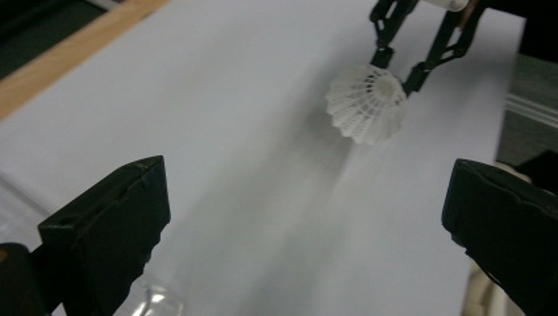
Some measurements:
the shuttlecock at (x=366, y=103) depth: 26 centimeters
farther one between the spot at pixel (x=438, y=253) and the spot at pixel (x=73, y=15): the spot at pixel (x=73, y=15)
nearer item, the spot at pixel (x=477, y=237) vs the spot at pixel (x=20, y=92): the spot at pixel (x=477, y=237)
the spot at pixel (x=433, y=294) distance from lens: 23 centimeters
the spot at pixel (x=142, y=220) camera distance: 8 centimeters
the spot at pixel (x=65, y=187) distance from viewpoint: 28 centimeters
